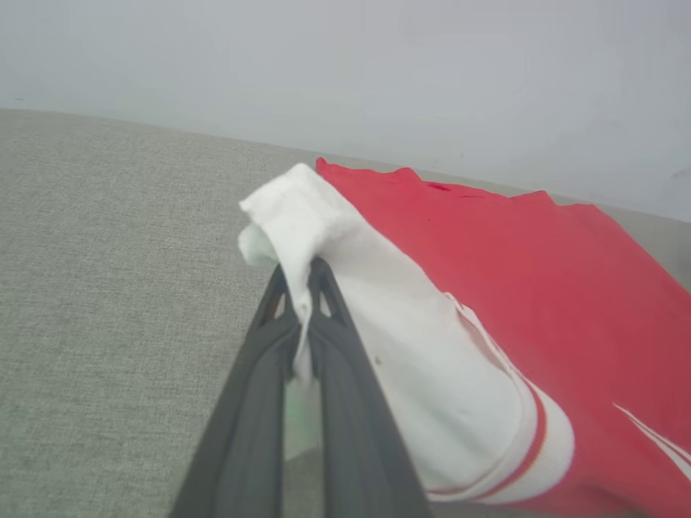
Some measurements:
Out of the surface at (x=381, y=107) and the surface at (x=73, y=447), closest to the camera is the surface at (x=73, y=447).
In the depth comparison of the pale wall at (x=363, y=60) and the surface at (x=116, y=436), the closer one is the surface at (x=116, y=436).
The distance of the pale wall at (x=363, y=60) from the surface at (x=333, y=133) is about 11.1 centimetres.
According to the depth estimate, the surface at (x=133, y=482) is 14.0 centimetres from the camera.
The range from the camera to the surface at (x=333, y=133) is 56.3 centimetres.
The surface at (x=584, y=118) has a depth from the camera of 59.6 centimetres.
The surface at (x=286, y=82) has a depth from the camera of 50.4 centimetres.
